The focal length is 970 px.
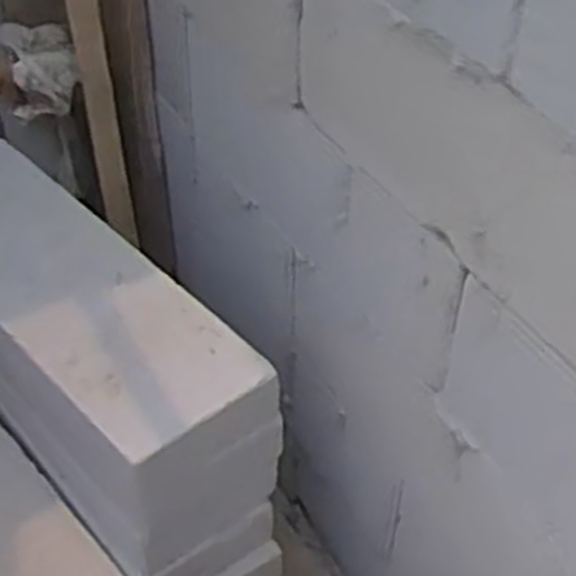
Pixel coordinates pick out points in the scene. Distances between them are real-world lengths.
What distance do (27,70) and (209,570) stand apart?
815 millimetres

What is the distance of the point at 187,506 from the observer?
3.660 ft

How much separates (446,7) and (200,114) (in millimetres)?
710

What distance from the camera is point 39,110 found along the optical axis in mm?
1546

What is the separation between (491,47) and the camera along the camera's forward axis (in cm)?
82.5

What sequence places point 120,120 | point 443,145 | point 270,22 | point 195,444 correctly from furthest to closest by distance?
point 120,120, point 270,22, point 195,444, point 443,145

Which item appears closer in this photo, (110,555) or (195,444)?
(195,444)

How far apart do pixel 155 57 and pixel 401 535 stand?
0.837 meters

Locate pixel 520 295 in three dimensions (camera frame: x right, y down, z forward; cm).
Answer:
(21.5, 0.8, 92.6)

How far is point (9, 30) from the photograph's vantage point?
5.242ft

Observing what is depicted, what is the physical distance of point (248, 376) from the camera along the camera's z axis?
108.2 centimetres

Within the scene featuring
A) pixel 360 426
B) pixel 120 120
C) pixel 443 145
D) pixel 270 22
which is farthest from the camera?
pixel 120 120

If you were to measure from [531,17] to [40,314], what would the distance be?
0.680m

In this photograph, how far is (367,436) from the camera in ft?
4.530

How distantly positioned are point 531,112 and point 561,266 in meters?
0.134

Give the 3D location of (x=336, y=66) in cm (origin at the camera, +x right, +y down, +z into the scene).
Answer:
(5.1, -23.9, 107.1)

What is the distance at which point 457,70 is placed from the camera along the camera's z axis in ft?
2.843

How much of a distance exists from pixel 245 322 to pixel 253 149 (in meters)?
0.390

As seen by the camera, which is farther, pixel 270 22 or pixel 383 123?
pixel 270 22

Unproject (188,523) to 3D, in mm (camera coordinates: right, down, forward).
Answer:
(-120, 283, 1142)

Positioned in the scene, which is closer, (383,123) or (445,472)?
(383,123)

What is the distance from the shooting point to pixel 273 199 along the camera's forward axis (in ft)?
4.452

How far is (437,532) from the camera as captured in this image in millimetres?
1270
